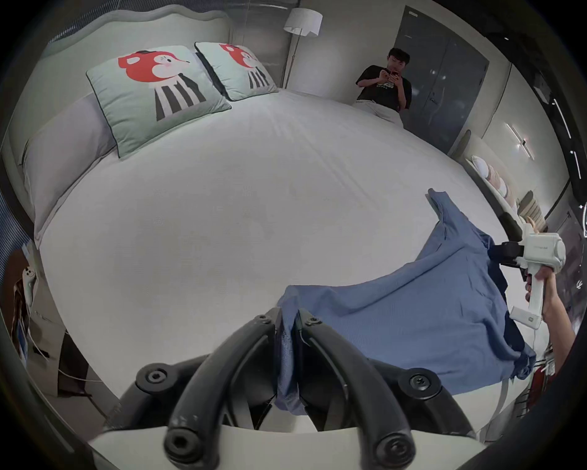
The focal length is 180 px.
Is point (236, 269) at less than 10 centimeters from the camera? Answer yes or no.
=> no
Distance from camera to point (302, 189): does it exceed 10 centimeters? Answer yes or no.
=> yes
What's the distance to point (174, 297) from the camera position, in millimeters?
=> 148 millimeters
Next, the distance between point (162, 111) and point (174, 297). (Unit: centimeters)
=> 46.8 centimeters
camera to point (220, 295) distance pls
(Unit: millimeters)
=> 160 millimeters
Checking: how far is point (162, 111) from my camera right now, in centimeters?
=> 30.0 centimeters
